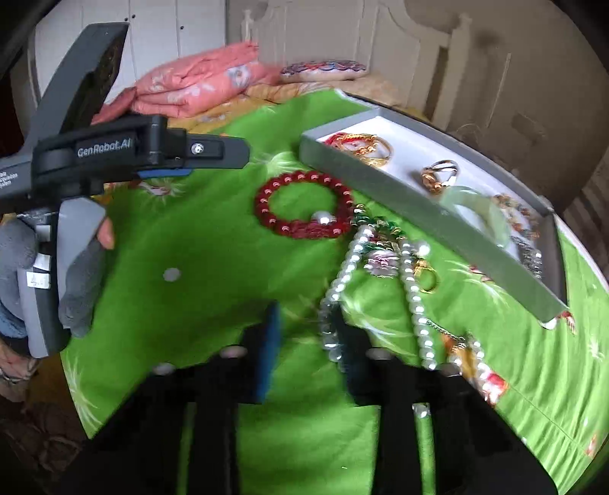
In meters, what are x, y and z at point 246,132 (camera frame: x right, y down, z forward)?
(-0.078, -0.153, 0.266)

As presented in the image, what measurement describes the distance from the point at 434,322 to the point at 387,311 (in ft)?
0.11

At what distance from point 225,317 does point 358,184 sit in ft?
0.48

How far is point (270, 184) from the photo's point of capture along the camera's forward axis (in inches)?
7.43

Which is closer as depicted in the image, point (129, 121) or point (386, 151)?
point (129, 121)

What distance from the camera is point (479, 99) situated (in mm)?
597

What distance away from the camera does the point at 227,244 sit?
0.520ft

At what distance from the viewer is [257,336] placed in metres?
0.08

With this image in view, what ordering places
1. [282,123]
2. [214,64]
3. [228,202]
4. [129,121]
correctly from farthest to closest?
[214,64], [282,123], [228,202], [129,121]

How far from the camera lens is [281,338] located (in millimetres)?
121

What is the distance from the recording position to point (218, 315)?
0.13m

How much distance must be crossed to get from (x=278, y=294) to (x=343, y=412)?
77mm

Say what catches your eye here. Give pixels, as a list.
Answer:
- red bead bracelet [305, 205]
- pearl necklace [413, 297]

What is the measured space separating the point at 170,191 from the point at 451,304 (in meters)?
0.26

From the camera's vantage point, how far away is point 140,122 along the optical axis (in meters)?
0.06

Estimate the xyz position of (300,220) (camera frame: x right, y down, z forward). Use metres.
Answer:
(-0.005, -0.022, 0.164)

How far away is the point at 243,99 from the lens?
2.830 feet

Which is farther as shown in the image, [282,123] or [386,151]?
[282,123]
